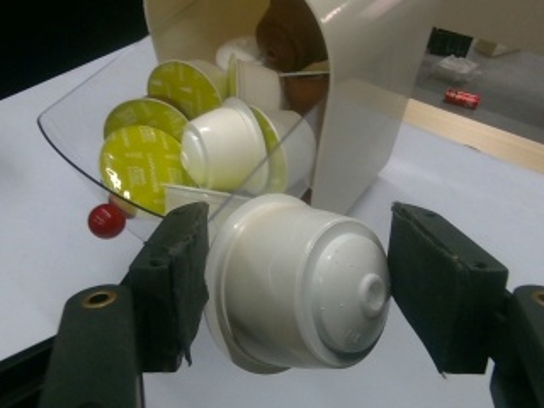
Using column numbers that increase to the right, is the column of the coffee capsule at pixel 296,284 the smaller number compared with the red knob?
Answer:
no
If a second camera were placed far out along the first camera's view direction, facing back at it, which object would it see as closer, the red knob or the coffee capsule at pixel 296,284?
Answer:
the red knob
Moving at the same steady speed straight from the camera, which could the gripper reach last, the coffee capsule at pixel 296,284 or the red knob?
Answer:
the red knob
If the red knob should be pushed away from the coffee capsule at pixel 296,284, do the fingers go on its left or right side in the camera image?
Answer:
right
